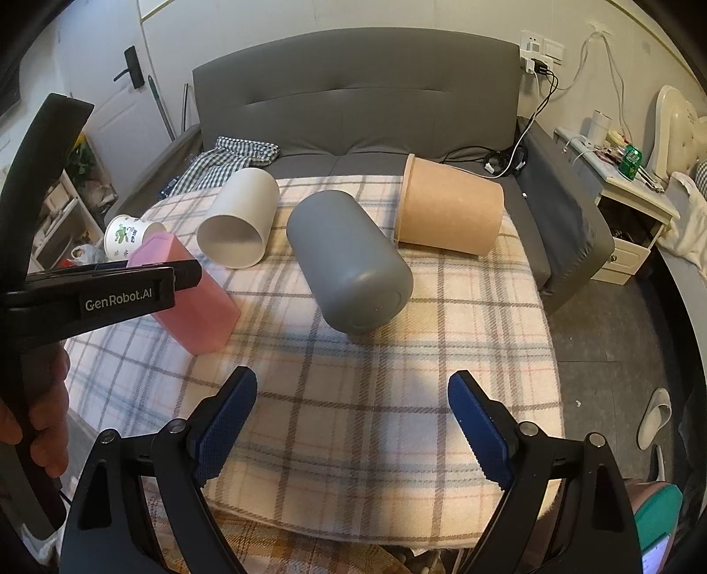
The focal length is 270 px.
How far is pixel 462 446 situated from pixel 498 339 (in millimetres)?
91

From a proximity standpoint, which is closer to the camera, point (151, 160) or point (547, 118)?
point (547, 118)

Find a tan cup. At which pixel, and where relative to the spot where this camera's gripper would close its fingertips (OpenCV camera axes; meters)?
(450,218), offset (0.077, -0.100, 0.076)

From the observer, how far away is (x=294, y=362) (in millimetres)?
201

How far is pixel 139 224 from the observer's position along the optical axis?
0.840 ft

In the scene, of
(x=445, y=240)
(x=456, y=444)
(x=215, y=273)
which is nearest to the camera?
(x=456, y=444)

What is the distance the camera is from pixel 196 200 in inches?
14.52

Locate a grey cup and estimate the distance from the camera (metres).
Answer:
(348, 269), 0.170 metres

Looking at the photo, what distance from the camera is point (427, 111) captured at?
2.236 feet

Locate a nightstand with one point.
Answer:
(627, 220)

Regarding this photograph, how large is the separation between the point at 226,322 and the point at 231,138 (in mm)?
958

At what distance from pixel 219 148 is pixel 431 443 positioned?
1076 mm

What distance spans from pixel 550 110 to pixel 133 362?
50.99 inches

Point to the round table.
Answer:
[397,397]

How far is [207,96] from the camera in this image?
0.719 metres

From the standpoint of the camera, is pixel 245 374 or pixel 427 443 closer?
pixel 245 374

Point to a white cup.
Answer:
(241,225)

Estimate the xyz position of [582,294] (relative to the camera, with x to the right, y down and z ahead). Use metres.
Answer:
(0.878, -0.010, 0.773)

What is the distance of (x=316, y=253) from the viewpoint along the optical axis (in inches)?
7.50

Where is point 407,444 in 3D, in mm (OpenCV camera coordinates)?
(35, 97, 159)

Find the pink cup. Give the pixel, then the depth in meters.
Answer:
(194,300), 0.172 meters

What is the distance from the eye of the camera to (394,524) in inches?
4.95

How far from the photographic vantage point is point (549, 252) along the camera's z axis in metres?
0.518
